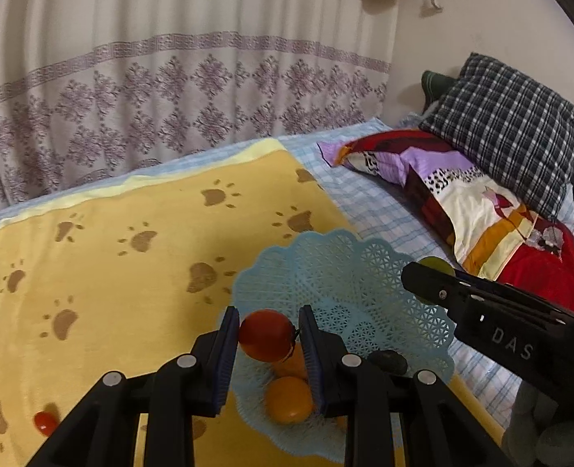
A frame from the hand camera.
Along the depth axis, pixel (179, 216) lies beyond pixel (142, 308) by 4.5 inches.
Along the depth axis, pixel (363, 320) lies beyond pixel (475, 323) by 7.0 inches.
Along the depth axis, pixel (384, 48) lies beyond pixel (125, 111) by 9.7 inches.
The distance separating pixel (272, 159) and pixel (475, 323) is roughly 16.6 inches.
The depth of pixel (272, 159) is 17.6 inches.
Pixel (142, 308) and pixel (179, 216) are 6.2 inches apart.
